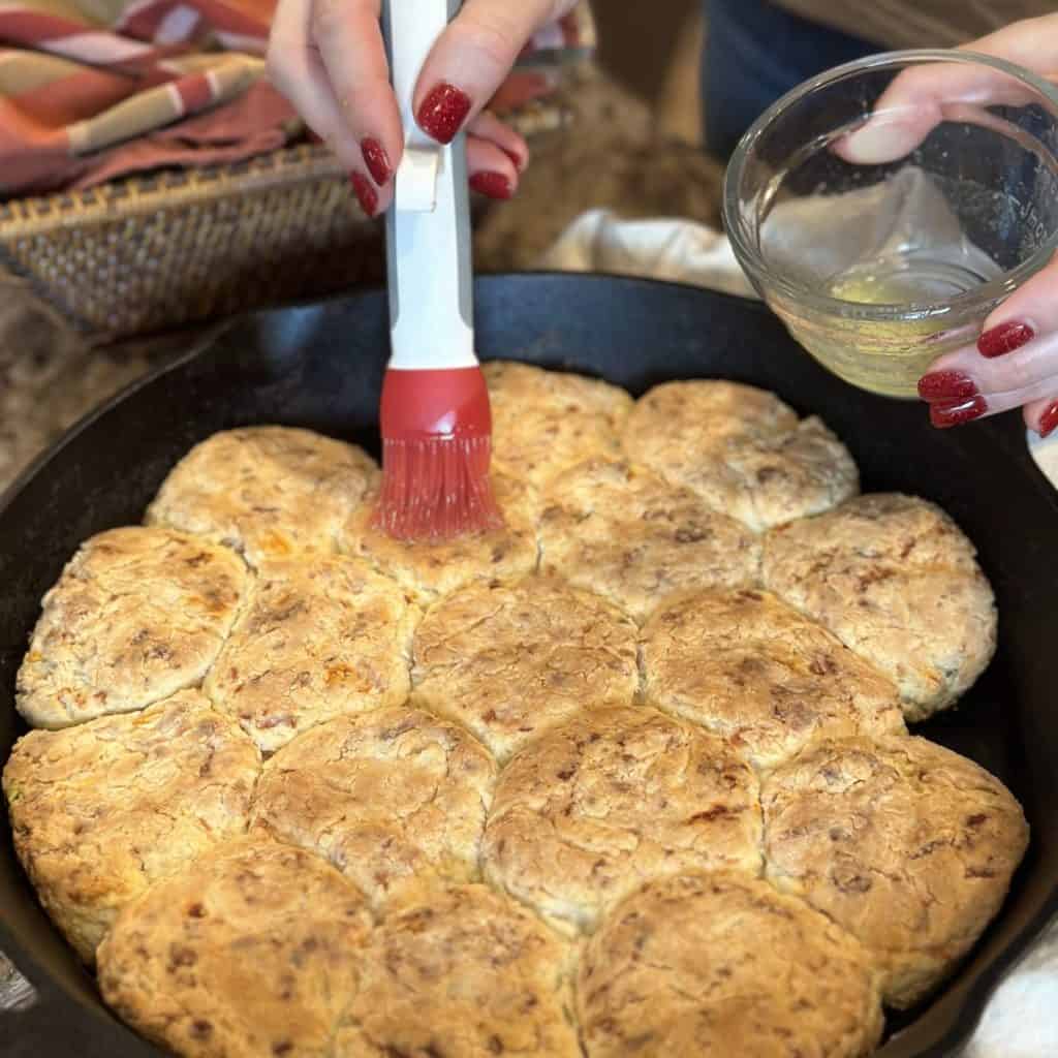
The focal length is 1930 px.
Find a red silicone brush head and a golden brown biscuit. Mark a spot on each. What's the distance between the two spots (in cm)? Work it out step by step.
Red silicone brush head: at (436, 454), depth ≈ 57.1 cm
Golden brown biscuit: at (618, 811), depth ≈ 49.2 cm
Gap across the image ≈ 10.7 cm
Depth gap = 57.1 − 49.2 = 7.9 cm
Total distance = √(gap across the image² + depth gap²) = √(10.7² + 7.9²) = 13.3 cm
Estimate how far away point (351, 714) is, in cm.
52.8
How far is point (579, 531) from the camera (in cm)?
58.3
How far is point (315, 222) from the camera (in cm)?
70.7
